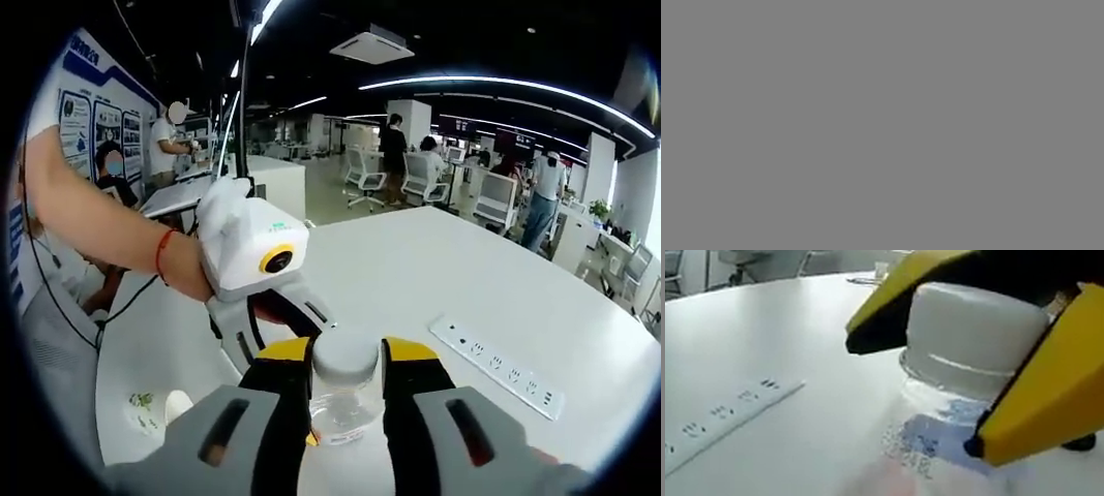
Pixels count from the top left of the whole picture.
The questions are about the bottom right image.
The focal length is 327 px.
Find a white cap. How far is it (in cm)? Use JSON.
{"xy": [980, 334], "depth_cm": 6.4}
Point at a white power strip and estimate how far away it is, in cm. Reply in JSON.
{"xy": [690, 438], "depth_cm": 25.8}
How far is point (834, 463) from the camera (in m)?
0.277
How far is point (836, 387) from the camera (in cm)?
40.8
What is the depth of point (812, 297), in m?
0.905
